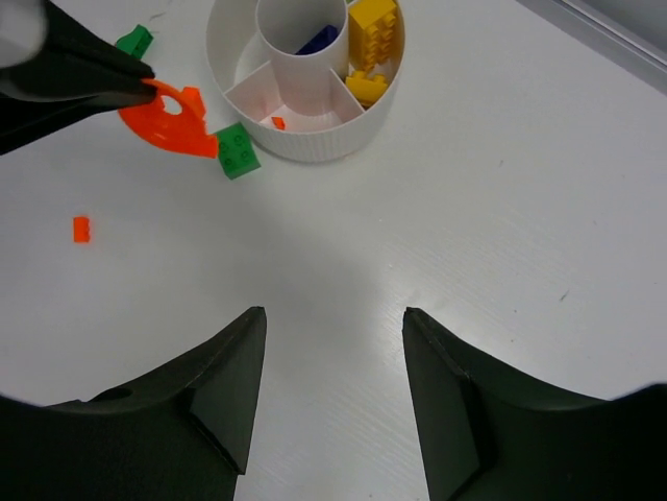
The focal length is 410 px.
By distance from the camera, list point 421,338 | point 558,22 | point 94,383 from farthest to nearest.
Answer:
1. point 558,22
2. point 94,383
3. point 421,338

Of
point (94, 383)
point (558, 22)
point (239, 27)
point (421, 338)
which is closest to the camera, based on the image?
point (421, 338)

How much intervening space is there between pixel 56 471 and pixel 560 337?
39.5 centimetres

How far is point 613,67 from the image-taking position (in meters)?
0.39

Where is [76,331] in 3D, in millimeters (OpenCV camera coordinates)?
(-244, 70, 375)

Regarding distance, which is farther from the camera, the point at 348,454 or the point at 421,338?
the point at 348,454

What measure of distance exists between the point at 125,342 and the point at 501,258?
0.35m

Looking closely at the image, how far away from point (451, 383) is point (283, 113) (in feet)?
1.07

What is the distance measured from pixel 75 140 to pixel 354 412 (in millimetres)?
368

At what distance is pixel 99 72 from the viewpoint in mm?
165

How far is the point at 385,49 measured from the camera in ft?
1.12

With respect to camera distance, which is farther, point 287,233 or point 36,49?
point 287,233

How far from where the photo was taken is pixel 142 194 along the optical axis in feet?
1.26

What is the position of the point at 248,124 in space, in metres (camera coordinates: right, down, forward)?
(-0.071, -0.100, 0.311)

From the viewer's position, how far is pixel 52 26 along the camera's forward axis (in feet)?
0.47

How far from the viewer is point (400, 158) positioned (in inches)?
15.07

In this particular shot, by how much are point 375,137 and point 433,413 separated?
1.035 ft

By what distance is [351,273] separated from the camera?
0.37 meters

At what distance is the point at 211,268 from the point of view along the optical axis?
1.237 feet

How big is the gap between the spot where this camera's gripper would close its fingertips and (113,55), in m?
0.15

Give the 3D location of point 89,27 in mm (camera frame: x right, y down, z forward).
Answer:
(-250, -226, 402)

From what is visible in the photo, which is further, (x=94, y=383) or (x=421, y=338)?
(x=94, y=383)

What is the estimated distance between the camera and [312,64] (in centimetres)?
28.2

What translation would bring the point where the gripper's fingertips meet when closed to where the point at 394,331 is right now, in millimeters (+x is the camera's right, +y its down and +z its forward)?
(50, 46, 219)

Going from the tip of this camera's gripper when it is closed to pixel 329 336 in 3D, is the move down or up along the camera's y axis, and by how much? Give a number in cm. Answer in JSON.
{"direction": "down", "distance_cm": 5.1}

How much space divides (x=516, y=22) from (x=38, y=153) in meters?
0.48

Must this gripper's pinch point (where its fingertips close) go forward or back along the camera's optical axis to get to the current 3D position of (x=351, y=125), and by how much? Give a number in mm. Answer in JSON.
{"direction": "forward", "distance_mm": 150}
